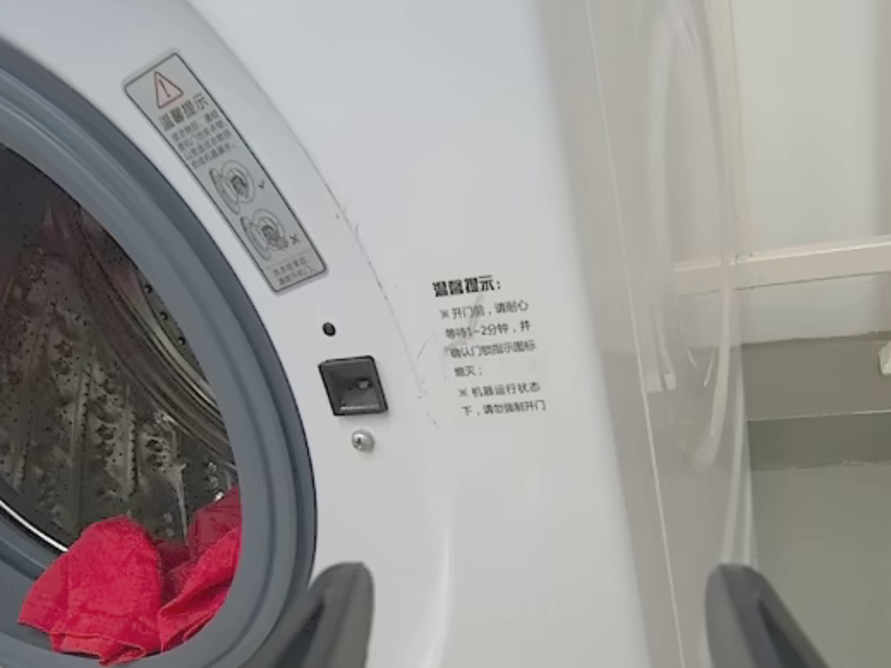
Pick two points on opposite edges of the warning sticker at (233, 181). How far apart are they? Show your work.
Physical size: about 8.1 cm
Edge pixels: (151, 69), (306, 280)
Apparent size = sqrt((306 - 151)^2 + (280 - 69)^2) = 262 px
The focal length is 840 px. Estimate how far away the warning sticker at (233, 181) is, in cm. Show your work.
Distance = focal length * physical size / apparent size = 840 * 8.1 / 262 = 26.0 cm
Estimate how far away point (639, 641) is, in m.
0.301
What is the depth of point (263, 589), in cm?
36.5
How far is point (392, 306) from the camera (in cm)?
26.1
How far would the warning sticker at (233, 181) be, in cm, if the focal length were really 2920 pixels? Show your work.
Distance = focal length * physical size / apparent size = 2920 * 8.1 / 262 = 90.3 cm
